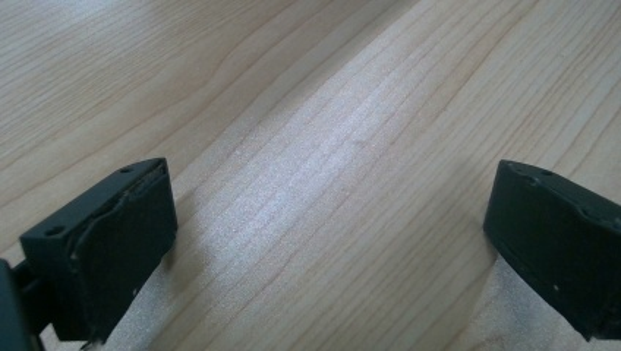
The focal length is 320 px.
Question: Who is nearer to the camera, the spot at pixel x=34, y=25 or the spot at pixel x=196, y=303?
Answer: spot at pixel x=196, y=303

Question: Measure the spot at pixel x=196, y=266 to the spot at pixel x=34, y=25, straight line. I need it in inches. Just the number.
Answer: 4.8

Question: checking depth order, the spot at pixel x=18, y=161 or the spot at pixel x=136, y=168 nearer the camera?
Answer: spot at pixel x=136, y=168

Question: Report the depth value at the spot at pixel x=595, y=151. I need it in inches. Just the number.
Answer: 4.3

Question: The spot at pixel x=196, y=266: more than 2 in from the lens or not?
Answer: yes

Question: depth of the spot at pixel x=369, y=297
I need it in inches. Just the number.
Answer: 3.6

Question: I need the actual distance from the spot at pixel x=369, y=297 to the spot at pixel x=136, y=168, not the on-screen one. I need it in inches. Just the number.
Answer: 2.8

Question: How far from the spot at pixel x=18, y=161 is the spot at pixel x=196, y=303 (inches)? Just the number.
Answer: 3.1

